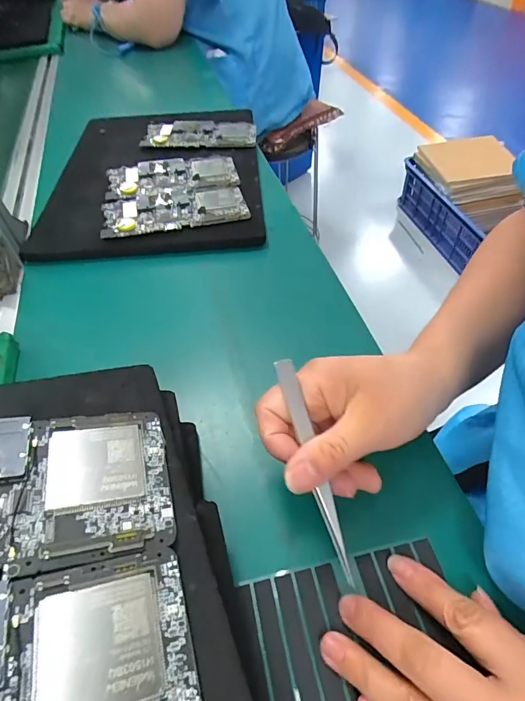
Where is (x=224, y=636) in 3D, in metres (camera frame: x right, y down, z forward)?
(-0.015, 0.114, 0.164)

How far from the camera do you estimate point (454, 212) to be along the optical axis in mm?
1413

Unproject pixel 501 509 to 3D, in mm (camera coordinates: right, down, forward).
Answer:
(128, 85, 220)

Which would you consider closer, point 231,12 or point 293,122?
point 231,12

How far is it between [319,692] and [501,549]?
0.118 m

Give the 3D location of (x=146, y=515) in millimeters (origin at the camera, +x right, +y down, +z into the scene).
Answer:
(-52, 75, 186)

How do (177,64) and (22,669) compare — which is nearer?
(22,669)

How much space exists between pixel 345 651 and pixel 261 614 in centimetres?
4.8

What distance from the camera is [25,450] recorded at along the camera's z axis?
0.621 feet

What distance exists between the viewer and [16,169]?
1.834ft

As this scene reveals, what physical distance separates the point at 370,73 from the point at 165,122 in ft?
7.481

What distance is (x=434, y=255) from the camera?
4.795 ft

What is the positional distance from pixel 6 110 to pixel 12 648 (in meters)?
0.996

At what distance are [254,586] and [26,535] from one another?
4.99 inches

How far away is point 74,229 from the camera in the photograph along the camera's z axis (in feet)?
1.405

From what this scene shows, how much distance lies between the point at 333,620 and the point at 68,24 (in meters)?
1.140

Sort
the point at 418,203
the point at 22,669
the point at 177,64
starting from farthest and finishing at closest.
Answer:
the point at 418,203, the point at 177,64, the point at 22,669

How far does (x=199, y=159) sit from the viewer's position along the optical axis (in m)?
0.512

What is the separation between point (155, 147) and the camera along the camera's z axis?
0.533 metres

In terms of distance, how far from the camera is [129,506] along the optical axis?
0.613 ft

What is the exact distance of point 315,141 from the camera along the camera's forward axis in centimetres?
119.5

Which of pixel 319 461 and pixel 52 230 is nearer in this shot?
pixel 319 461

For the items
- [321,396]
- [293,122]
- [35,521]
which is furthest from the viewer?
[293,122]
